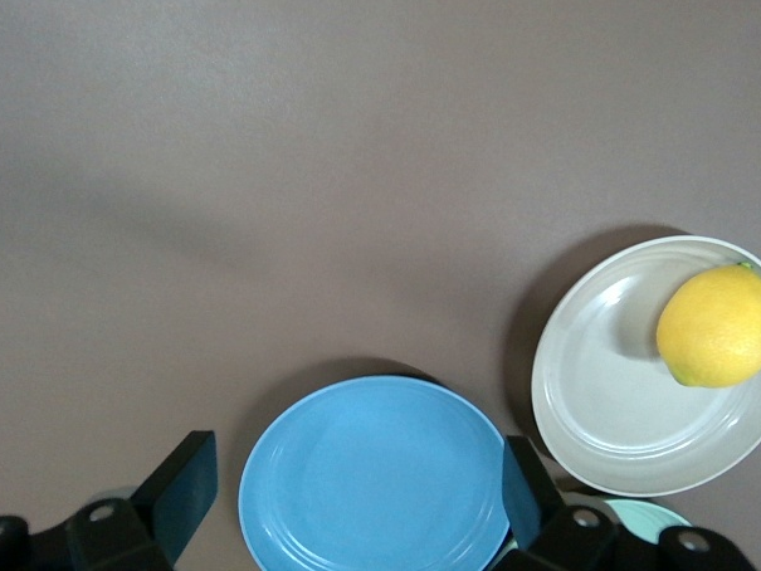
(1) For the fingers to point straight at the lemon at (x=718, y=326), how much horizontal and vertical travel is needed?
Solution: right: 8.5 inches / up: 0.7 inches
(2) How much should the claw move across and up or down to aim at the mint plate at (x=647, y=516)?
Solution: right: 8.3 inches / down: 5.7 inches
(3) the beige plate at (x=601, y=394) less than 20 inches from the end effector fingertips
Yes or no?
Solution: yes
(4) From the camera, how far is the mint plate at (x=647, y=516)?
Solution: ~14.8 inches
(5) How much further along its pointing direction must the tool tip go to reach the level of the lemon at (x=718, y=326)?
Solution: ~5.6 inches
